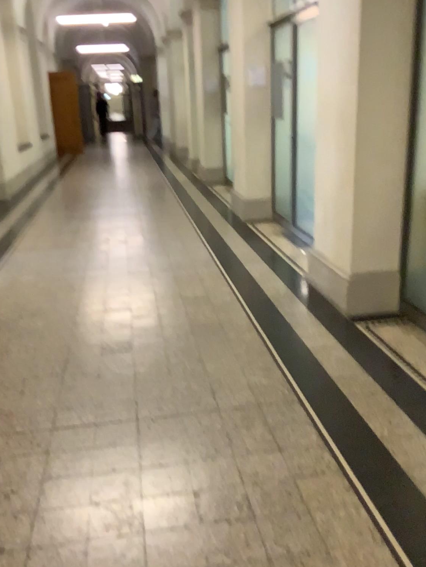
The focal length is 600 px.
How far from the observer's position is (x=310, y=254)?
4.93 m

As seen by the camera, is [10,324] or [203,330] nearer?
[203,330]

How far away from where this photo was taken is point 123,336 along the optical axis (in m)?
3.89

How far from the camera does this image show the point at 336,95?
395 cm

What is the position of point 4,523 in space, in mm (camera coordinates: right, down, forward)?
(-768, 886, 2174)

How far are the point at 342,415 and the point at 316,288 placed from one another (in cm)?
193

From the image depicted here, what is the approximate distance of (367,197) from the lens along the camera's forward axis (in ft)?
12.7

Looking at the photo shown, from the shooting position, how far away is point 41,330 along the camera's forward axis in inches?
160

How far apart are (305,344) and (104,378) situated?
1.23m

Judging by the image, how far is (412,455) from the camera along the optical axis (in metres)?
2.49

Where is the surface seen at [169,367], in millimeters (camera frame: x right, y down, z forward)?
(-251, 482, 3419)

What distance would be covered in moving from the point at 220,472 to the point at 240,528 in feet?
1.15

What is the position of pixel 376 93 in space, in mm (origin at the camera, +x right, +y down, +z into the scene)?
(991, -1159, 3701)

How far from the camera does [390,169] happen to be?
12.7 ft

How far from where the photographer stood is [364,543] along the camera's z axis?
2.02 m

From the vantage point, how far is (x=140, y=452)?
259cm

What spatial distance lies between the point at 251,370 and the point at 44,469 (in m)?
1.30

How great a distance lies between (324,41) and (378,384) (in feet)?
7.58

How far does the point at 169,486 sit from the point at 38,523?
508 millimetres
